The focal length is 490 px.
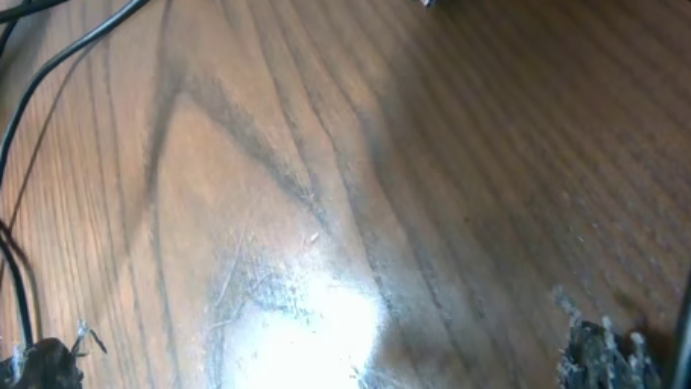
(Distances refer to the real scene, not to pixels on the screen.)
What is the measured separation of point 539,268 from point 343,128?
0.069 m

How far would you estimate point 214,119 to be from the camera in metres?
0.185

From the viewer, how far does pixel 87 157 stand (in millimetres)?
227

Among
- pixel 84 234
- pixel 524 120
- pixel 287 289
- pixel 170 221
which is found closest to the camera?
pixel 524 120

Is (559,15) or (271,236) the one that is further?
(271,236)

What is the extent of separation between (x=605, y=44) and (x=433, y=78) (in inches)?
1.65

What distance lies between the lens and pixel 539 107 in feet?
0.409

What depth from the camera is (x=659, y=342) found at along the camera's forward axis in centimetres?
10.2

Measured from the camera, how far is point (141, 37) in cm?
22.5

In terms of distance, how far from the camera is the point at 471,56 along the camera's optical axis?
0.137 m

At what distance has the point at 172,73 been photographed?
0.206 meters

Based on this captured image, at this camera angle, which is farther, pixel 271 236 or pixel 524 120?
pixel 271 236

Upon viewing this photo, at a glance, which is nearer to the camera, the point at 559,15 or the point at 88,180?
the point at 559,15

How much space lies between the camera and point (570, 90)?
122 millimetres

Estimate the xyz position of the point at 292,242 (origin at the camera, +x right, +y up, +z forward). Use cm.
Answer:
(-1.7, -1.5, 15.3)

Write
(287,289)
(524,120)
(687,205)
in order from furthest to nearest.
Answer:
(287,289) > (524,120) > (687,205)

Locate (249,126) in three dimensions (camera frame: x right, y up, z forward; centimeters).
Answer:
(-3.5, 2.4, 17.5)

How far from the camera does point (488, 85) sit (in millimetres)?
133

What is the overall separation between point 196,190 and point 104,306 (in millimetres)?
66

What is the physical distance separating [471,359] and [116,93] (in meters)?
0.196

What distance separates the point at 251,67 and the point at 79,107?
11.7cm

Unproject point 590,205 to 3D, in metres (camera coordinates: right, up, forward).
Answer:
(0.054, -0.003, 0.114)

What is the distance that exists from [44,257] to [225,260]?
0.122 metres
